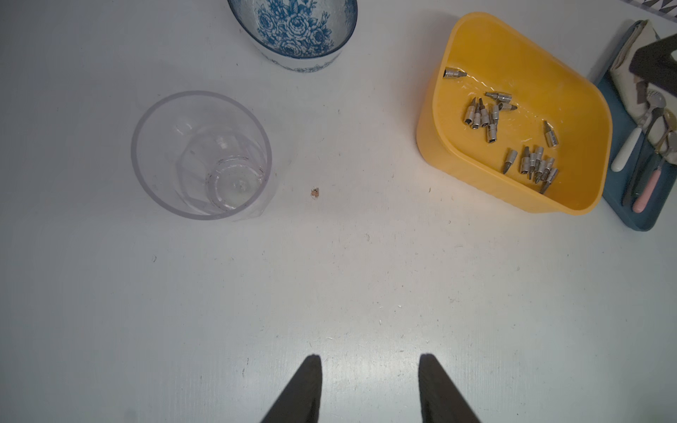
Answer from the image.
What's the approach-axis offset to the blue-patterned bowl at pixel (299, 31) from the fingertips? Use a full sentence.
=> Ignoring sideways offset, the blue-patterned bowl at pixel (299, 31) is ahead of the fingertips along the gripper's axis by 0.262 metres.
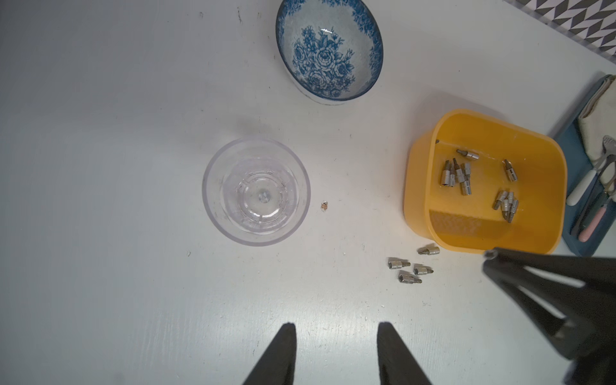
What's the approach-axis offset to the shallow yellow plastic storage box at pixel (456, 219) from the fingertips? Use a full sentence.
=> Ignoring sideways offset, the shallow yellow plastic storage box at pixel (456, 219) is ahead of the fingertips along the gripper's axis by 0.231 metres.
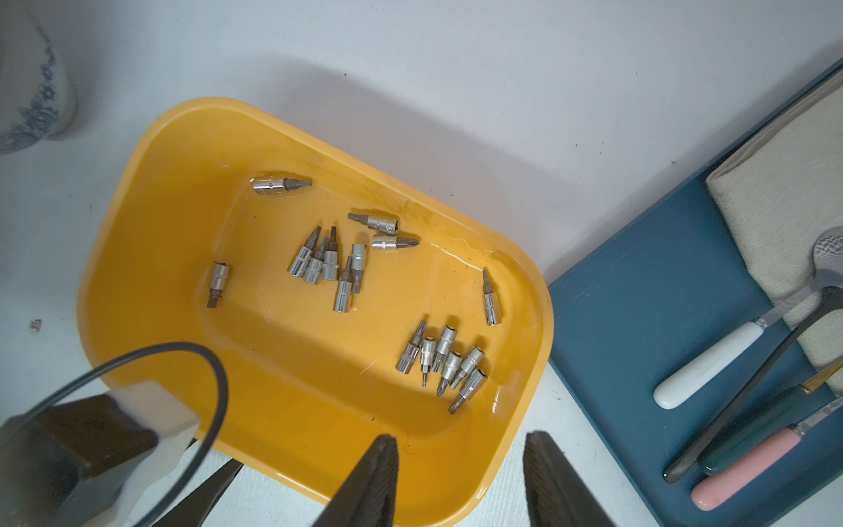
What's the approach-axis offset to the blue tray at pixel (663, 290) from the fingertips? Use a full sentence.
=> Ignoring sideways offset, the blue tray at pixel (663, 290) is ahead of the fingertips along the gripper's axis by 0.131 metres.
